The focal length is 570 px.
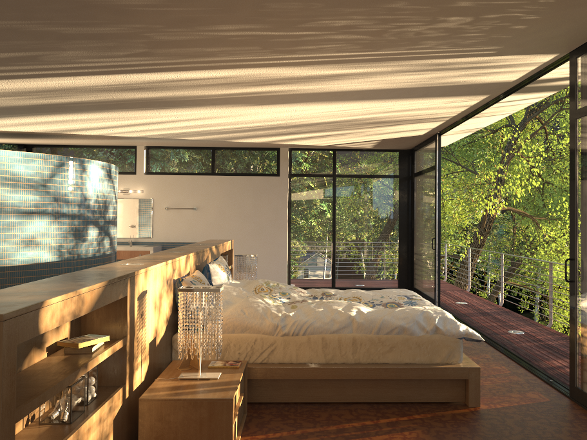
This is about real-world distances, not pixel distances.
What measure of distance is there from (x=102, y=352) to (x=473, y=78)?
135 inches

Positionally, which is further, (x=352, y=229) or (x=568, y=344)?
(x=352, y=229)

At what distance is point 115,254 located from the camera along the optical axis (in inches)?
209

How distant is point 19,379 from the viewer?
7.34 feet

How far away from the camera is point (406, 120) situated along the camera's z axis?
6.26 metres

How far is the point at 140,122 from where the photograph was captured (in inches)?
172

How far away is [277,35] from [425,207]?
252 inches

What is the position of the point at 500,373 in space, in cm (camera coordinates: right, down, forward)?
(170, 127, 464)

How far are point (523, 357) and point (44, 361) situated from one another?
419 centimetres

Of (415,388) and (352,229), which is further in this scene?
(352,229)

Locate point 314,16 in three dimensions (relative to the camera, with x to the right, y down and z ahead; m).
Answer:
(0.09, -0.92, 2.55)

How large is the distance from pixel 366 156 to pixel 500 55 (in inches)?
241

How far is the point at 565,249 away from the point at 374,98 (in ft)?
35.2

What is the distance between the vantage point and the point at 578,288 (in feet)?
12.7

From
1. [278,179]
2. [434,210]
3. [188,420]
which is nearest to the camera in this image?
[188,420]

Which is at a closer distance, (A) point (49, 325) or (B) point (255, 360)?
(A) point (49, 325)

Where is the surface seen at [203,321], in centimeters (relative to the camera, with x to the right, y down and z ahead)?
(-51, 58, 330)

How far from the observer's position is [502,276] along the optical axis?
27.4ft

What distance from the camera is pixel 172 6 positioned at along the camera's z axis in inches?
87.8

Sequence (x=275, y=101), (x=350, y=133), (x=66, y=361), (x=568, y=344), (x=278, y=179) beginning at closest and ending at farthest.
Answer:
(x=66, y=361) < (x=275, y=101) < (x=568, y=344) < (x=350, y=133) < (x=278, y=179)

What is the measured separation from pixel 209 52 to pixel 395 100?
2484mm

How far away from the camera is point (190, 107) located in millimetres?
4115

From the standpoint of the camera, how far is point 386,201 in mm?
9922
